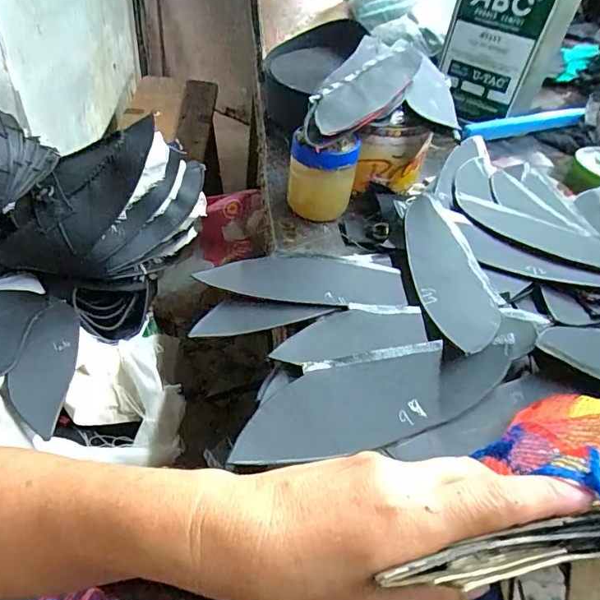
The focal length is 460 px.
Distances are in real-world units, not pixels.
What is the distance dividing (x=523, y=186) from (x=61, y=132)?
42.62 inches

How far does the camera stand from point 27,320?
0.53 metres

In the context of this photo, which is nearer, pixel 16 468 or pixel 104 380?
pixel 16 468

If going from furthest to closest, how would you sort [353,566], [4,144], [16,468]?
1. [4,144]
2. [16,468]
3. [353,566]

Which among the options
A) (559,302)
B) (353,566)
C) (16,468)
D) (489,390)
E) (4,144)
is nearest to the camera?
(353,566)

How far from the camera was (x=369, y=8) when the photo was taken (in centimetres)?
103.6

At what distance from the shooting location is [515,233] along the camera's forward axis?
0.48 metres

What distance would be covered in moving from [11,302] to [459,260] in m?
0.52

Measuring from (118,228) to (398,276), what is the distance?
1.199 ft

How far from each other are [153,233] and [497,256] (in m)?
0.43

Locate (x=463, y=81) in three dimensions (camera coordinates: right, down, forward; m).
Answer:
(0.267, -0.360, 0.780)

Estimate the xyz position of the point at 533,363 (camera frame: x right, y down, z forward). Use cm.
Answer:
(19.4, 5.3, 40.3)

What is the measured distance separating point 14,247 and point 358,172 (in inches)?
16.85

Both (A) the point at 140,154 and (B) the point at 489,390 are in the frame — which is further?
(A) the point at 140,154

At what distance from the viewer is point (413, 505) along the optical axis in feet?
0.60

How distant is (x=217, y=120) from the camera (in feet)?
7.47

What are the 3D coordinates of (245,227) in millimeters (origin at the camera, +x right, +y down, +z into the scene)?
(-97, -128, 805)

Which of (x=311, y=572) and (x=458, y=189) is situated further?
(x=458, y=189)

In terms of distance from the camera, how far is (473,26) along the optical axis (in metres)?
0.73

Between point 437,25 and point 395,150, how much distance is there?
0.59 metres

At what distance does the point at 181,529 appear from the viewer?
19.5 cm

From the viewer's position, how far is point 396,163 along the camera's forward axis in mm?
559

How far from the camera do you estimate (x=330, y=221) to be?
55.0 cm
